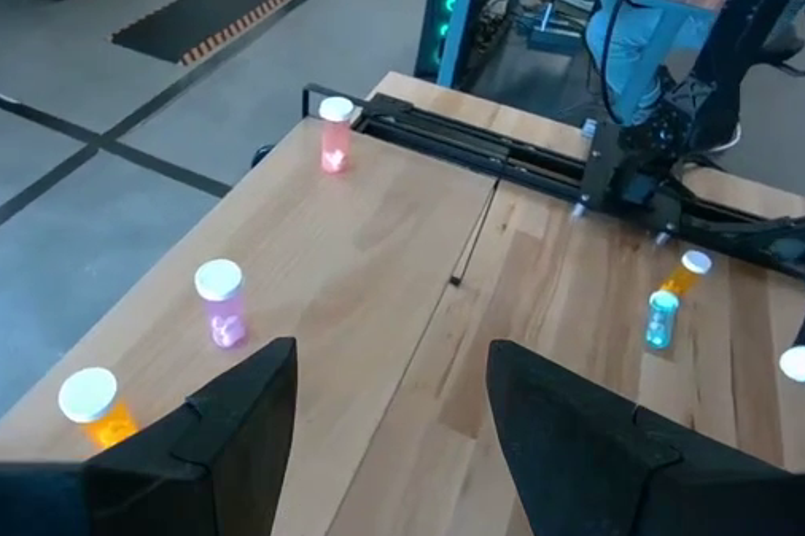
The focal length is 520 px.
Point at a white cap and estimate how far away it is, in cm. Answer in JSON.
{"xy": [88, 390], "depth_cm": 24.6}
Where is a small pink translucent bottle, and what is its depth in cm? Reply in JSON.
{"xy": [218, 275], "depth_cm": 29.9}
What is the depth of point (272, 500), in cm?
8.6
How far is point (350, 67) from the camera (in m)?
2.551
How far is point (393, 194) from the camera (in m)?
0.446
